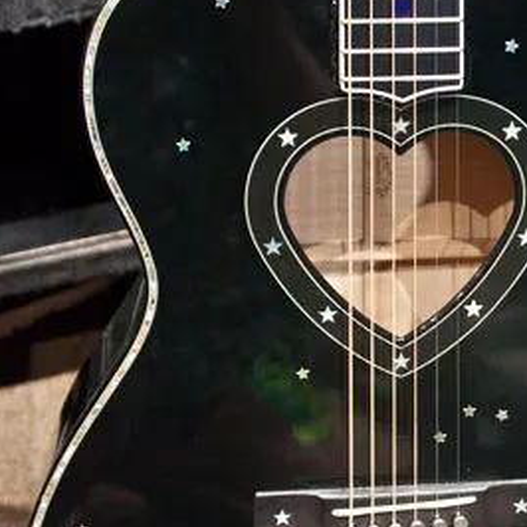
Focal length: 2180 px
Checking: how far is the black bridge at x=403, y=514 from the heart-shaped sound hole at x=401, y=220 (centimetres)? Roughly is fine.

15 centimetres.

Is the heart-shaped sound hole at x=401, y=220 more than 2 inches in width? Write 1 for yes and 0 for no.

1

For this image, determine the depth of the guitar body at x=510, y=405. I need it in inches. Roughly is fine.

43 inches.

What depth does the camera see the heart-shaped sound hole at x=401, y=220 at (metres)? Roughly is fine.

1.09 metres.

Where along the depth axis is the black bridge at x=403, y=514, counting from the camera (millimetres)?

1089 millimetres.

